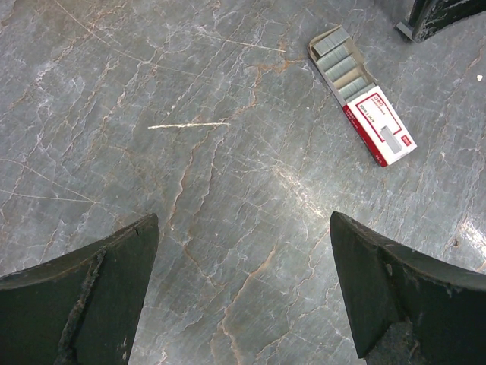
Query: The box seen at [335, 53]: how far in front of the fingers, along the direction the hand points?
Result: 19.7 centimeters
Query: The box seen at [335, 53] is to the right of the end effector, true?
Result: yes
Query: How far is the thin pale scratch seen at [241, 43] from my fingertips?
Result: 19.3 centimeters
